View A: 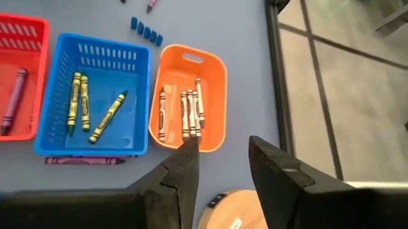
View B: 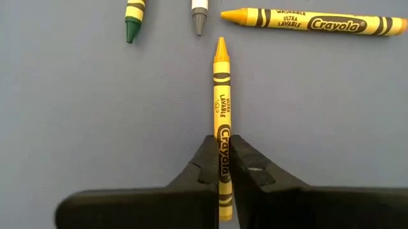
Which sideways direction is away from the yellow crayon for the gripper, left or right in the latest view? left
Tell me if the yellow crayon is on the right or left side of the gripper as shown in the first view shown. left
